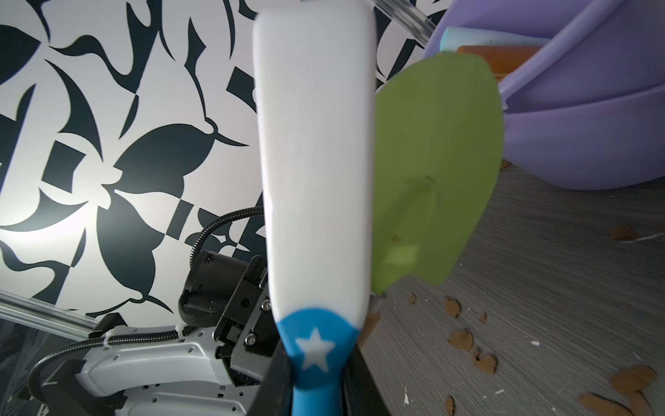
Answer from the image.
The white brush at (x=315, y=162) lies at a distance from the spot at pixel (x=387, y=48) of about 25.8 inches.
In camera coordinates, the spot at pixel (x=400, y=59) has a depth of 23.1 inches.
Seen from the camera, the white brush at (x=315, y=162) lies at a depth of 2.2 inches.
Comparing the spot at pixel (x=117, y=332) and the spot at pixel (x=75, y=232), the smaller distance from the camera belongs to the spot at pixel (x=117, y=332).
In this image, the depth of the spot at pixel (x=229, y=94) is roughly 21.7 inches.
